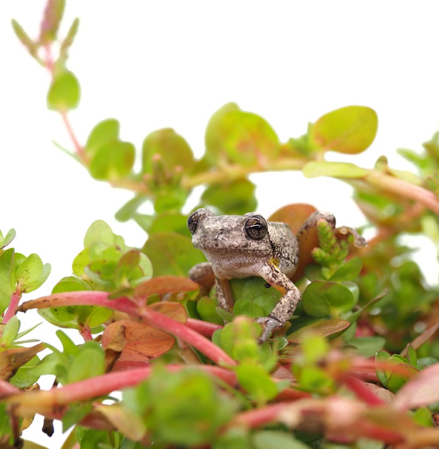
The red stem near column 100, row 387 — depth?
110 millimeters from the camera.
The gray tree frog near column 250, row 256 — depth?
153 millimeters from the camera.
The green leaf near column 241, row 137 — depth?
176 millimeters from the camera.
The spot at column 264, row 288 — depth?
147 millimeters from the camera.
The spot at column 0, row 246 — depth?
134 millimeters from the camera.
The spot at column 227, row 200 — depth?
191 millimeters from the camera.
